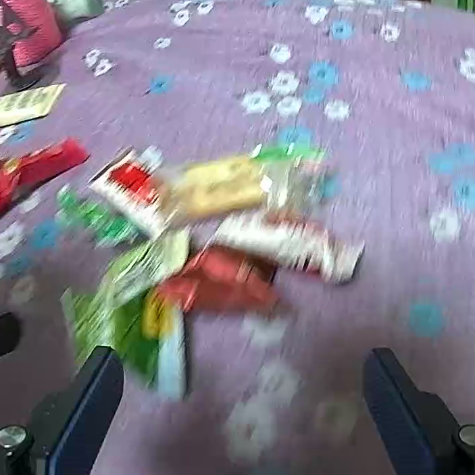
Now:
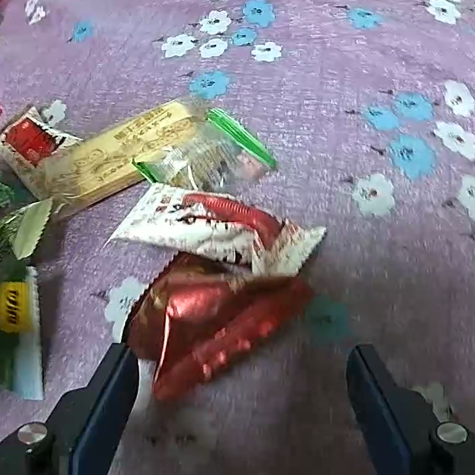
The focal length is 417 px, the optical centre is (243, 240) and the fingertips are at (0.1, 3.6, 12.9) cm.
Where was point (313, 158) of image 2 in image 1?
[394, 198]
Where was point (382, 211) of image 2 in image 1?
[452, 236]
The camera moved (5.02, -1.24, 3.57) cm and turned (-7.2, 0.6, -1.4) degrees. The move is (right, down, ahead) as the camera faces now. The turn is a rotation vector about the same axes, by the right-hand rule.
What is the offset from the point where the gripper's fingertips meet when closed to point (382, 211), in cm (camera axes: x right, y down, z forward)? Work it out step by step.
Same point in image 1: (452, 236)
Lens distortion: too large to triangulate
Depth ≈ 15.8 cm
Right of the camera ≈ 5.5 cm
Down from the camera ≈ -1.2 cm
From the fingertips = (right, down, depth) - fingertips = (5.5, -1.2, 15.8) - (0.1, 3.6, 12.9) = (5.4, -4.8, 2.9) cm
Would closing now pinch that exact spot? no
